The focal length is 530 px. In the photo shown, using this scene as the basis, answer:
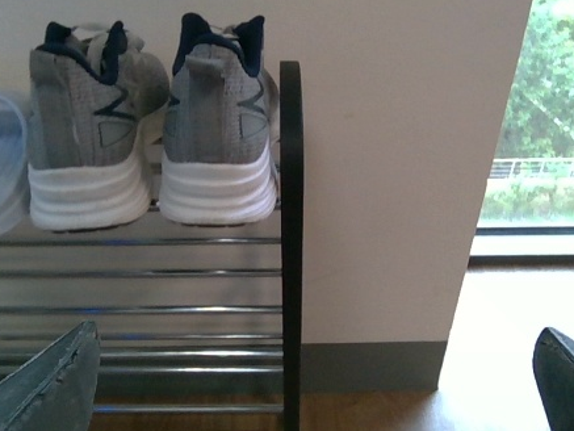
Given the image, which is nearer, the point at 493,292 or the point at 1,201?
the point at 1,201

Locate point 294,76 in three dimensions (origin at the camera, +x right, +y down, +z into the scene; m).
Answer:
(0.005, -0.096, 0.364)

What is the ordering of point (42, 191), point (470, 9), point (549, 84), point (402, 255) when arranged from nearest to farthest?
point (42, 191), point (470, 9), point (402, 255), point (549, 84)

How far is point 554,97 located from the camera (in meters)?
1.026

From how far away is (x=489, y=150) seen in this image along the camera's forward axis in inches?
21.83

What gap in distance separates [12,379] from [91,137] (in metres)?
0.257

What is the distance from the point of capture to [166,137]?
13.07 inches

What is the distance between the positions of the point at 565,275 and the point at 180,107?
42.79 inches

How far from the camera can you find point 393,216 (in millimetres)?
591

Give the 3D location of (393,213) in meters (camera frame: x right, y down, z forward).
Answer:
(0.119, -0.002, 0.588)

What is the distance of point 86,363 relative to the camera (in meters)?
0.090

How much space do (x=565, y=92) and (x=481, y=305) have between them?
44.5cm

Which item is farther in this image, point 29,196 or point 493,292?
point 493,292

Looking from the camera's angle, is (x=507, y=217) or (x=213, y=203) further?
(x=507, y=217)

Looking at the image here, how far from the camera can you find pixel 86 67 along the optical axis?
29.7 cm

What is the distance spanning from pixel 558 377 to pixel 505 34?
46.8 centimetres

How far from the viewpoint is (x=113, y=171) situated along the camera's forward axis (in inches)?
12.91

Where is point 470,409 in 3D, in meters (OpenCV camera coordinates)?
(0.296, 0.313, 0.842)

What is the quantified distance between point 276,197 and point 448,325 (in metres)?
0.442

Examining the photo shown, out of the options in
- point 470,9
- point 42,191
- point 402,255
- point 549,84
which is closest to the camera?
point 42,191

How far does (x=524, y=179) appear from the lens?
1151 mm

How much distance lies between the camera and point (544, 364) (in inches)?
3.77

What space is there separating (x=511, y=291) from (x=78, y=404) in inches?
44.05
